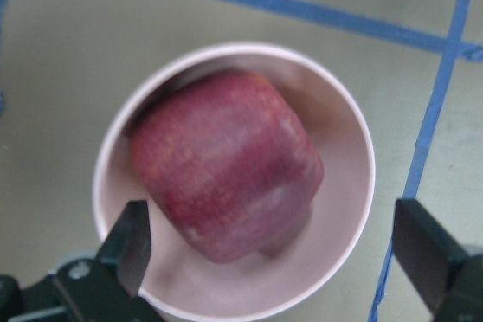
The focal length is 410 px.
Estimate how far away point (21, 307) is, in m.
0.10
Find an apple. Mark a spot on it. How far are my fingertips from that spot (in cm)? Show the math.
Where the fingertips would meet: at (269, 212), depth ≈ 15.9 cm
Apple: at (227, 159), depth ≈ 15.1 cm
Ahead = object depth − fingertip depth = 15.1 − 15.9 = -0.8 cm
Right of the fingertips ≈ -1.6 cm
Down from the fingertips ≈ -2.2 cm
Straight-line distance = √(ahead² + right² + down²) = √((-0.8)² + (-1.6)² + (-2.2)²) = 2.8 cm
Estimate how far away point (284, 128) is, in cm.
15.6
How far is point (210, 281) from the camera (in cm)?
19.1
